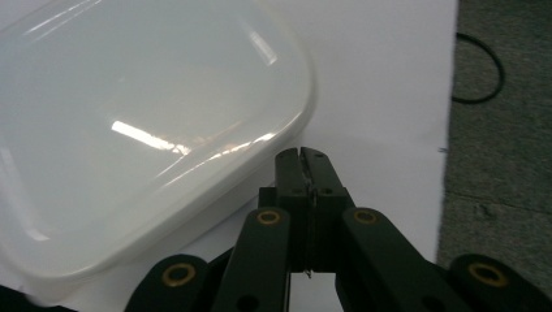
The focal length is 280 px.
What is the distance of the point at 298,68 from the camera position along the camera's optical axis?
0.185 meters

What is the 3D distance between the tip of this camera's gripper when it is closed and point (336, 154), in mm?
67

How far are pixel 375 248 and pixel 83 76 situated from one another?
0.214 m

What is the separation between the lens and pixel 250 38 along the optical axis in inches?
7.64

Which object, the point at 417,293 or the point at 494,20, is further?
the point at 494,20

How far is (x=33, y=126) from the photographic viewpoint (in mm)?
182

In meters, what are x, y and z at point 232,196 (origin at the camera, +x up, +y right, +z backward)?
(-0.025, -0.026, -0.170)

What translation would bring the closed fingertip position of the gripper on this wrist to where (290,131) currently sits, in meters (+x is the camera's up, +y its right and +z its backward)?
(0.021, 0.001, -0.062)

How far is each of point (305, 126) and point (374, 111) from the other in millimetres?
45

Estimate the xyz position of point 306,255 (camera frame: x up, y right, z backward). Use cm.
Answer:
(-2.8, 0.9, -8.0)

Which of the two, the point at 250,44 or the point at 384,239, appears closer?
the point at 384,239

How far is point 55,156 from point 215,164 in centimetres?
10.4

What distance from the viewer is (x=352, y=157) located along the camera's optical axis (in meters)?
0.171

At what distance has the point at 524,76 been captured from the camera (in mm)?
960

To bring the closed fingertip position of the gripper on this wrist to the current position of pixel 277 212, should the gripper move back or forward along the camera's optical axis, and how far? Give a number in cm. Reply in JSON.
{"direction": "back", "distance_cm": 3.7}

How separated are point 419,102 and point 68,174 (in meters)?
0.225

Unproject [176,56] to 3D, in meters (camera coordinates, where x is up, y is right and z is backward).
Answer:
(0.068, -0.067, -0.192)

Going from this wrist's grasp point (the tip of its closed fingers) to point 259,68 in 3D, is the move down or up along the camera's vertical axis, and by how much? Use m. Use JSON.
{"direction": "up", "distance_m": 0.064}

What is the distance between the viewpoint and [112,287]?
0.154 m

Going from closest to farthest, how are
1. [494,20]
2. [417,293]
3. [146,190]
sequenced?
1. [417,293]
2. [146,190]
3. [494,20]

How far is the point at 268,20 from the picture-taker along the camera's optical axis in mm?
198

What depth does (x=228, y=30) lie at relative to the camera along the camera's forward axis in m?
0.196

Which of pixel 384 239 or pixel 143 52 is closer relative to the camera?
pixel 384 239

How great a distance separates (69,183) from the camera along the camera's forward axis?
0.169m

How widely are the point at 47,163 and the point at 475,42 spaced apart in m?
1.264

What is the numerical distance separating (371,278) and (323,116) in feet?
0.438

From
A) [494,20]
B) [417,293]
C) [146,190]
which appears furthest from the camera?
[494,20]
